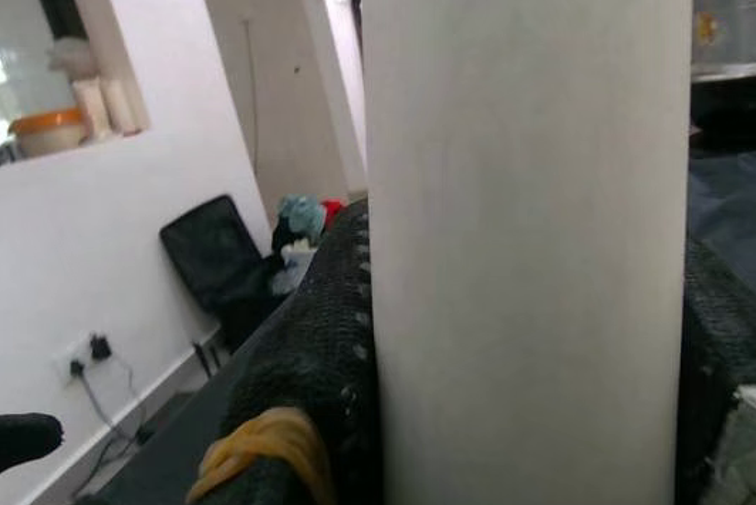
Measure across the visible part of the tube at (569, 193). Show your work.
Physical size ≈ 3.3 cm
Endpoints: (368, 193), (685, 193)
Size in the image = 685 − 368 = 317 px
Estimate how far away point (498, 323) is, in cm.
5.5
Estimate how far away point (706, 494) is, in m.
0.06
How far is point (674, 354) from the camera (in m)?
0.06
